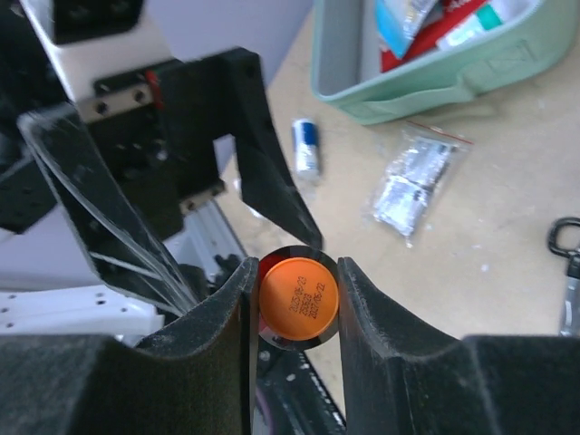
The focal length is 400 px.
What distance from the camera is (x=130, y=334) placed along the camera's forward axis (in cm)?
45.8

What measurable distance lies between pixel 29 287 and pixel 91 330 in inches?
16.26

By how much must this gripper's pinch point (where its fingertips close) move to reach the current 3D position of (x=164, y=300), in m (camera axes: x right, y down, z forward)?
(-0.069, 0.025, 0.055)

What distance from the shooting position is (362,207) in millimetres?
479

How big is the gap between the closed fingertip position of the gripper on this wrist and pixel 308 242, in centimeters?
9.1

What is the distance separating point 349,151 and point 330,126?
5.9cm

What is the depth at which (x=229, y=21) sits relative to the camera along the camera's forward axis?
2.048ft

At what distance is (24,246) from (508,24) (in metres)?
0.777

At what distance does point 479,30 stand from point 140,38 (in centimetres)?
29.7

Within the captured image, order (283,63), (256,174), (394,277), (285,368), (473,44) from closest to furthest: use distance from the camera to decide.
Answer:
1. (256,174)
2. (473,44)
3. (394,277)
4. (285,368)
5. (283,63)

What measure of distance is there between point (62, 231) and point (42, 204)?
18.98 inches

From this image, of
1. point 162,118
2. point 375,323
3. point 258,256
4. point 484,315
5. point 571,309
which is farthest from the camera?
point 258,256

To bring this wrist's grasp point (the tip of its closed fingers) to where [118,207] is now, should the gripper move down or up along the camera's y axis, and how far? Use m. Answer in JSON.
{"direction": "up", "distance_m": 0.023}

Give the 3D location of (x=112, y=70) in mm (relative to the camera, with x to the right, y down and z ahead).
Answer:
(-88, -73, 199)

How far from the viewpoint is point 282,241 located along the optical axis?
22.78 inches

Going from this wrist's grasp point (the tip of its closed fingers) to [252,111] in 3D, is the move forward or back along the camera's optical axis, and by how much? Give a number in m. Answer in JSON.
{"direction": "forward", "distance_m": 0.082}

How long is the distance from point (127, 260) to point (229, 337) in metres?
0.148

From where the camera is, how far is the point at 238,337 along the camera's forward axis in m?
0.075

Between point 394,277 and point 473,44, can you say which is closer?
point 473,44

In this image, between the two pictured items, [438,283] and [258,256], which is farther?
[258,256]

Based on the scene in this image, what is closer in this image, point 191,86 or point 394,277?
point 191,86

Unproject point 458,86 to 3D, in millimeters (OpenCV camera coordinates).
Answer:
(151, -118, 348)

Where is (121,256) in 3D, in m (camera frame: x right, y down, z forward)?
(-0.087, 0.020, 0.206)

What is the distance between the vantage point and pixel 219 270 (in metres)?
0.661

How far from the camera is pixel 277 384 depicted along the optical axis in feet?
1.708

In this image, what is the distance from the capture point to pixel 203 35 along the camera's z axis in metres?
0.620

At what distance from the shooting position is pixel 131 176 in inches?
8.62
